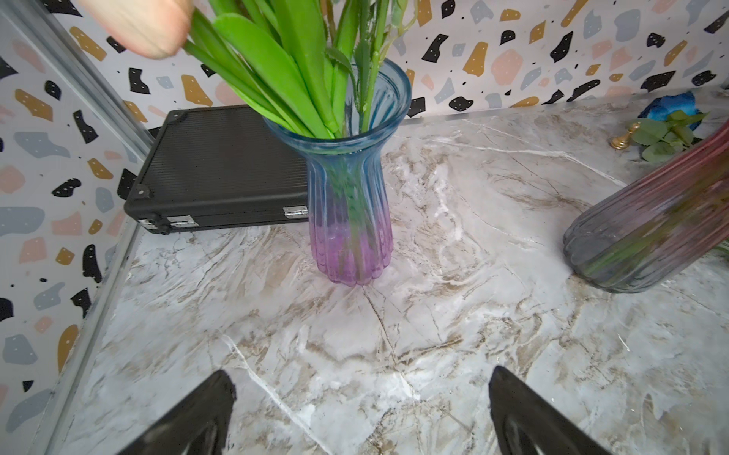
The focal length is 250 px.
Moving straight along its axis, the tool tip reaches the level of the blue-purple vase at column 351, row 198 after 0.144 metres.
